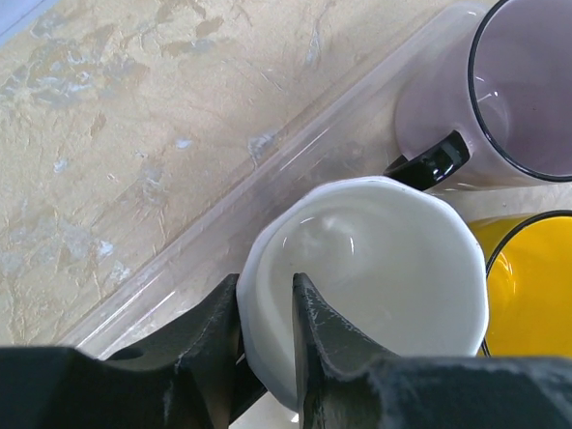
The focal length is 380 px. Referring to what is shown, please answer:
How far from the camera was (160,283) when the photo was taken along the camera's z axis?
22.2 centimetres

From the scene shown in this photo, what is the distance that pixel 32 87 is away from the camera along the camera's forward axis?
0.707 feet

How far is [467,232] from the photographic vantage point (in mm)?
124

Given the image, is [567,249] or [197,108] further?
[197,108]

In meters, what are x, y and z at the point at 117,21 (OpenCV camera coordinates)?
(-0.100, -0.115, 0.223)

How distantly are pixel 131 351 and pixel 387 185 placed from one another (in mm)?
92

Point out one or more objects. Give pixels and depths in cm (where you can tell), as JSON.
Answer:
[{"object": "clear plastic tray", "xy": [215, 225]}, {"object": "white cup", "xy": [380, 264], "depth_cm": 15.7}, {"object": "mauve-grey cup", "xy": [534, 80], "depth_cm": 21.7}]

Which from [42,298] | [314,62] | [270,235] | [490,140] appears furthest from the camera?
[314,62]

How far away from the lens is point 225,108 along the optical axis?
0.230 metres

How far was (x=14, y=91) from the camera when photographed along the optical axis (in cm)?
21.4

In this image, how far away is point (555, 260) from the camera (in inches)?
7.68

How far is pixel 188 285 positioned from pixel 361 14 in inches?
8.04

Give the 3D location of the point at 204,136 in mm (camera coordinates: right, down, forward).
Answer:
(-49, -47, 228)

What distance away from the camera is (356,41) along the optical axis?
24.4 cm

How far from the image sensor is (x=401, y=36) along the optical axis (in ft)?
0.813

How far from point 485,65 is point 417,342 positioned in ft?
0.595

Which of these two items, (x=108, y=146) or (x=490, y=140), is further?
(x=108, y=146)

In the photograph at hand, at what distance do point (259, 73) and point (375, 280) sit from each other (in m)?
0.148
